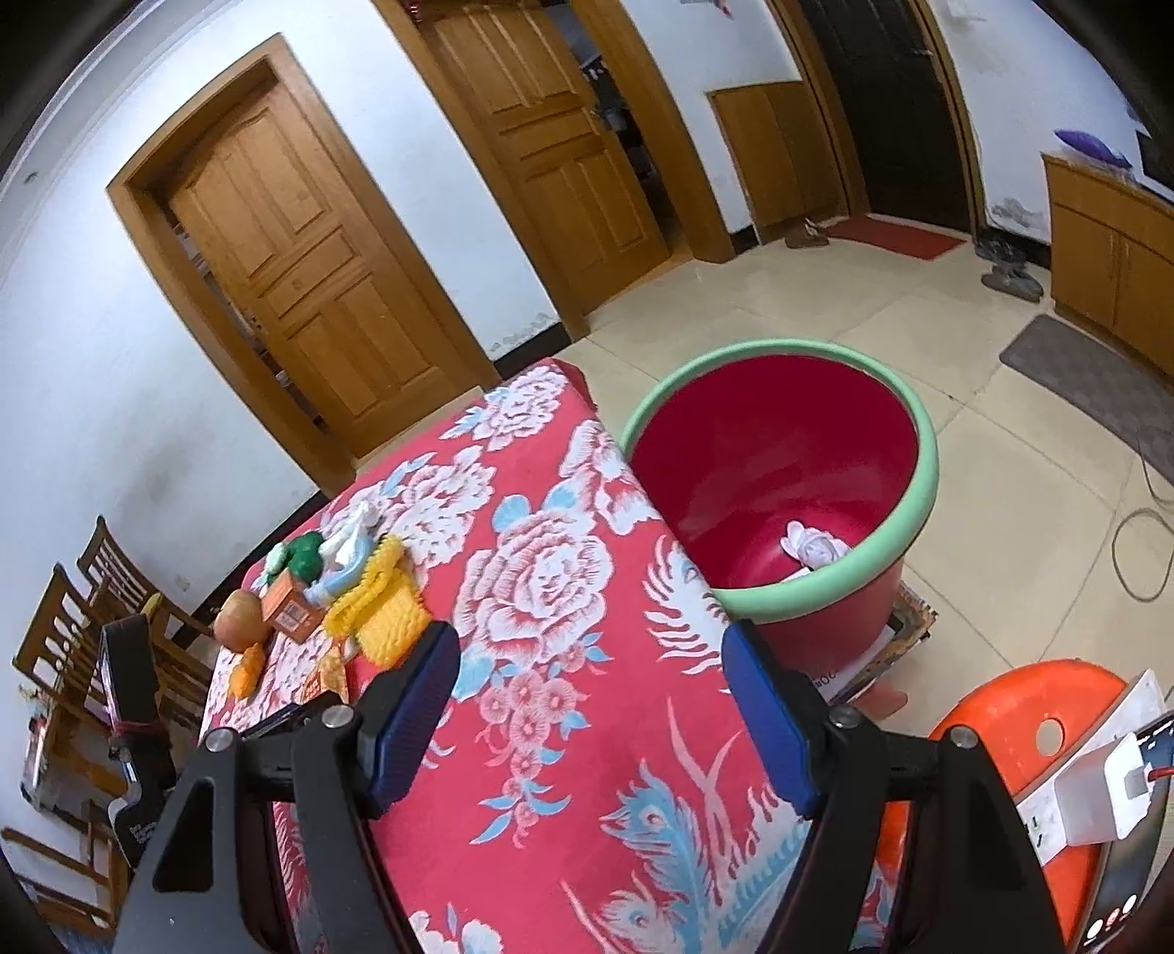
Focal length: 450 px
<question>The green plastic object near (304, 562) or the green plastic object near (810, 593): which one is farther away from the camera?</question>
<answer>The green plastic object near (304, 562)</answer>
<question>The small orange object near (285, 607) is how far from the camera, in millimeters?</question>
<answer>Approx. 327 millimeters</answer>
